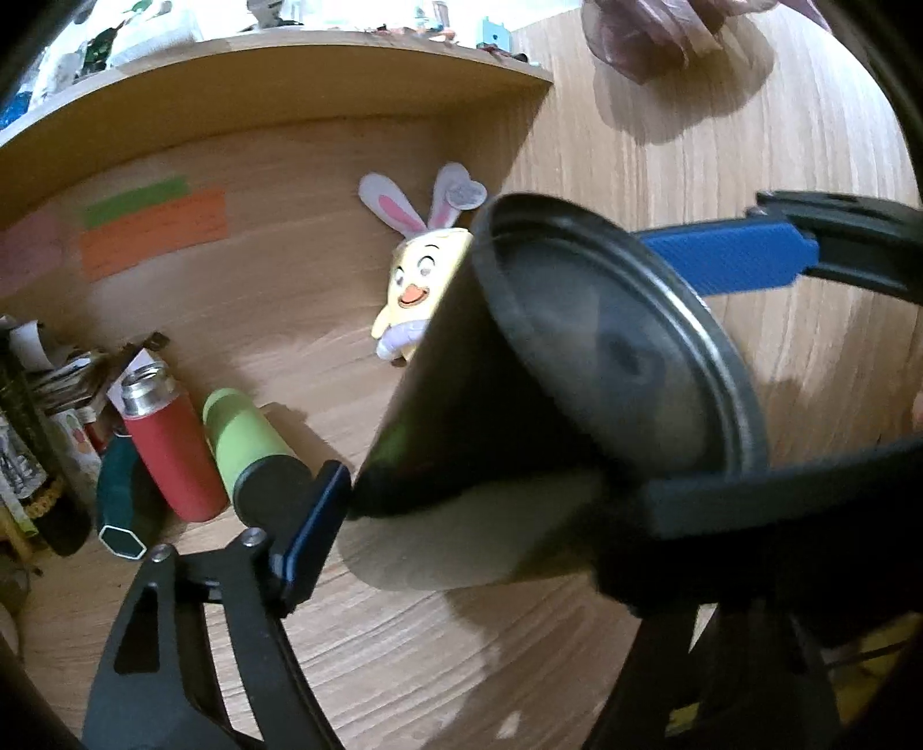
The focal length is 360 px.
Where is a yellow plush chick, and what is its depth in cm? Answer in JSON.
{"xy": [424, 264], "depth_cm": 39.8}
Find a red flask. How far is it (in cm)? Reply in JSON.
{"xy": [161, 420], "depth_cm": 18.4}
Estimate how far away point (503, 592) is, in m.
0.181
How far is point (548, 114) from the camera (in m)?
0.312
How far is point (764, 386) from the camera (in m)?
0.230
